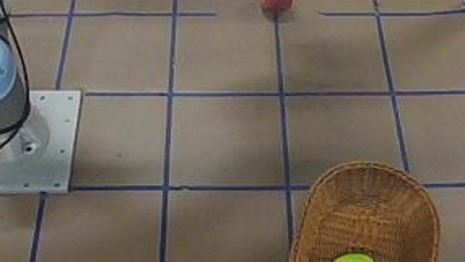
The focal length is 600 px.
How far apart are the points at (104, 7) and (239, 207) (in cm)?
64.1
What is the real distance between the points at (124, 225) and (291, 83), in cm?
48.8
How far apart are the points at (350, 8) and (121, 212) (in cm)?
75.6
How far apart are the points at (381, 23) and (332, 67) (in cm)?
18.8
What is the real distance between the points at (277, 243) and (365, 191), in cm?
20.3
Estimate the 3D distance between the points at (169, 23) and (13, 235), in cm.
62.4
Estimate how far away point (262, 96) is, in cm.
129.1
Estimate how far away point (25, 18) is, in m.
1.410
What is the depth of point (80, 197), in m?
1.176
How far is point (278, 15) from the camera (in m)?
1.412
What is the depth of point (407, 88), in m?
1.303
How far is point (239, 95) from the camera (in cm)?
130.0
